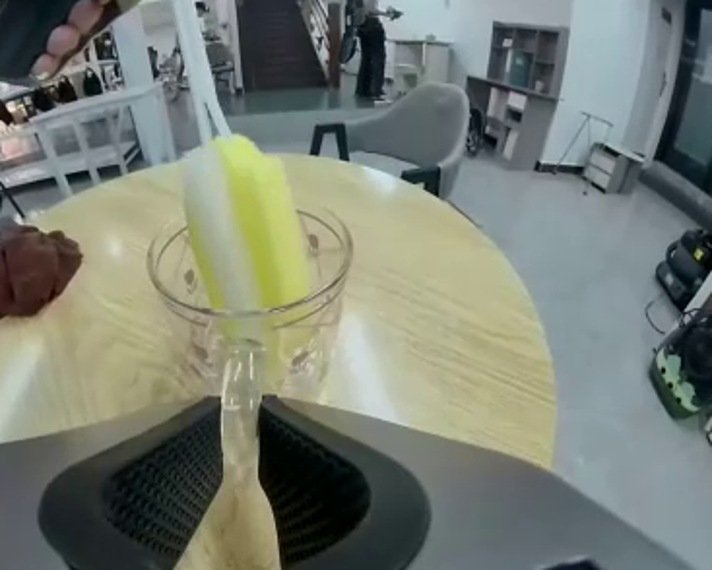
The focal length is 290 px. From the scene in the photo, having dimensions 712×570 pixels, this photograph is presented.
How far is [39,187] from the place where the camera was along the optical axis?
1627 millimetres

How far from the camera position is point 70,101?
129.1cm

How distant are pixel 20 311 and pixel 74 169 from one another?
2818mm

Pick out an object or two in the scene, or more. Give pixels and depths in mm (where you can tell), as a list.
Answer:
- cup (305,348)
- brown cloth (24,276): 141 mm

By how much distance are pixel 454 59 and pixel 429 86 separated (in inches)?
131.05

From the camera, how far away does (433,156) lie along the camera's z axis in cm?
92.2

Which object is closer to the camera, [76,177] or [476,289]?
[476,289]

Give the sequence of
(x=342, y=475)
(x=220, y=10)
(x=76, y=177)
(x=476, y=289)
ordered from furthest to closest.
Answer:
(x=220, y=10), (x=76, y=177), (x=476, y=289), (x=342, y=475)

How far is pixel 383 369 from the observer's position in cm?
18.6

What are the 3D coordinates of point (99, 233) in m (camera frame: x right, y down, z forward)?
(-0.279, -0.054, 0.240)

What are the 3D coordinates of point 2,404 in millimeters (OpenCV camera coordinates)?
(-213, 90, 95)

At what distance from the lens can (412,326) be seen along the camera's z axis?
0.704 feet

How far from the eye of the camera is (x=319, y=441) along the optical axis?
0.078m

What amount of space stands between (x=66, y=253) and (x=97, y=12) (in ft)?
0.734

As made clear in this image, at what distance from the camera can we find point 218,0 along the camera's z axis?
8.663 feet

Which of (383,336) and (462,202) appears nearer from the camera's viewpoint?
(383,336)

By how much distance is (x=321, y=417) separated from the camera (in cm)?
9.2

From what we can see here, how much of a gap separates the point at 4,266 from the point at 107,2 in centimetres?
23.7
